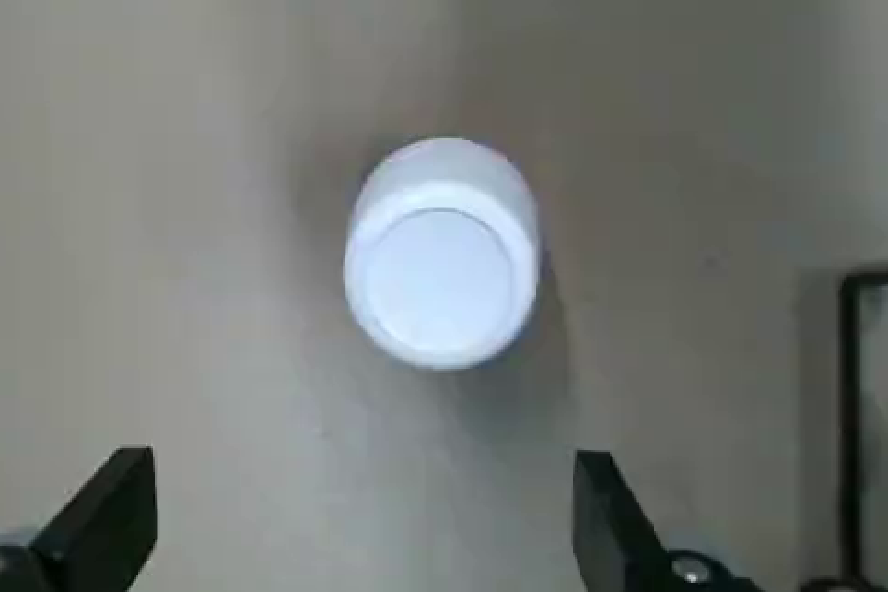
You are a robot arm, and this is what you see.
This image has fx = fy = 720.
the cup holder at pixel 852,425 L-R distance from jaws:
18.7 cm to the right
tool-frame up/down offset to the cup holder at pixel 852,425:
4.4 cm down
